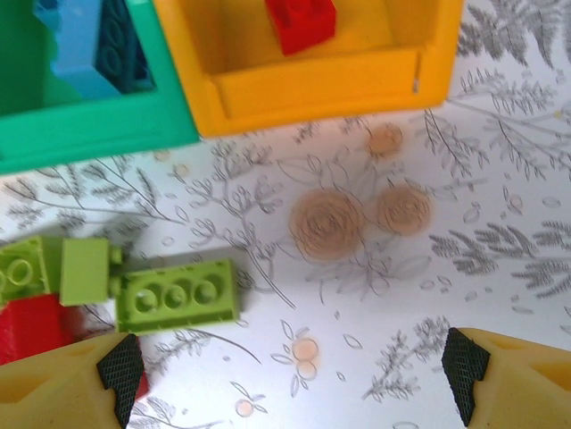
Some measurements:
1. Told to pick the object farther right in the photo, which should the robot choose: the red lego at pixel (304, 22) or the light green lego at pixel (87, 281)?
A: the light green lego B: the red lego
B
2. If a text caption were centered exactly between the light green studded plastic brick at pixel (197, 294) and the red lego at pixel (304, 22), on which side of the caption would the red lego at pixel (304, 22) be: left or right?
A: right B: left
A
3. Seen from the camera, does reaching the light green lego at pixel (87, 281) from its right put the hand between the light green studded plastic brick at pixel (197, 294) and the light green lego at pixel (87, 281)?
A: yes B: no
A
